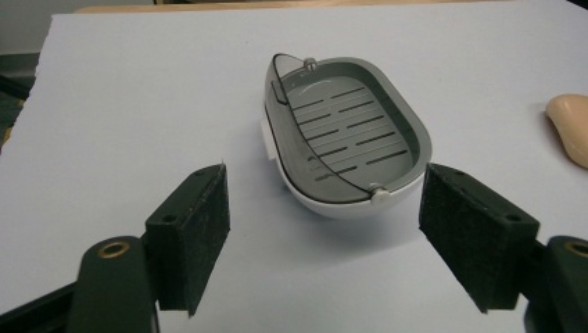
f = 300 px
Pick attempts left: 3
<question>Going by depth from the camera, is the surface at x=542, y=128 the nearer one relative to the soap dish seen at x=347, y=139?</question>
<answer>No</answer>
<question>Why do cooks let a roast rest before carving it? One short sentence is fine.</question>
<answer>Resting helps the meat hold on to its juices when it is cut.</answer>
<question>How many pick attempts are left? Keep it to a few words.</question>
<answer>3 attempts</answer>
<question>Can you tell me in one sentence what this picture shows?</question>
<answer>A grey and white soap dish with a clear lid sits on a white surface in front of two black gripper fingers, with a smooth beige object at the right edge.</answer>
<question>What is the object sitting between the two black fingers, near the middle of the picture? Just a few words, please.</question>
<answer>A grey and white soap dish</answer>
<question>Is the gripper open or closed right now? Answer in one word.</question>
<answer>Open</answer>
